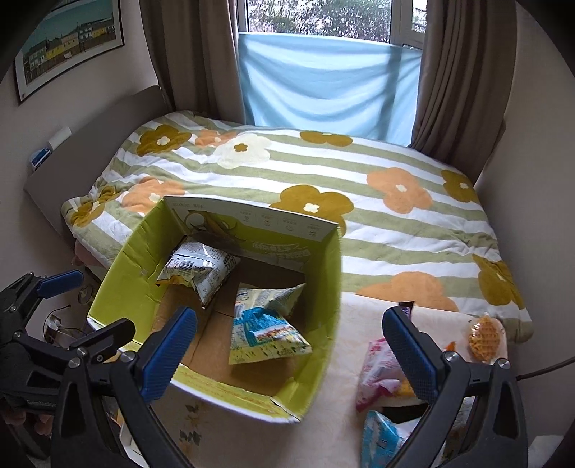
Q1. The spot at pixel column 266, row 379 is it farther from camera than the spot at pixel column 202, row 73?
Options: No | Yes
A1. No

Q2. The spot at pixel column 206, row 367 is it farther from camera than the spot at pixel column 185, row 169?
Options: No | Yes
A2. No

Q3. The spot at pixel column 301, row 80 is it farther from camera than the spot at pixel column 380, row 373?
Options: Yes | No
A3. Yes

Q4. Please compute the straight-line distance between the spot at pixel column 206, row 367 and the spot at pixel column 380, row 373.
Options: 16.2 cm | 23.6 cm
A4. 23.6 cm

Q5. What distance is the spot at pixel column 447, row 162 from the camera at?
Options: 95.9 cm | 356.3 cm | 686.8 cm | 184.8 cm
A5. 95.9 cm

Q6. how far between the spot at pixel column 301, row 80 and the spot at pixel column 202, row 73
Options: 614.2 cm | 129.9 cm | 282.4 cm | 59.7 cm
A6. 59.7 cm

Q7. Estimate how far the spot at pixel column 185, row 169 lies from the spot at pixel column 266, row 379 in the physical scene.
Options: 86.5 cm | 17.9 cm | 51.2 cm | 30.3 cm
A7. 86.5 cm

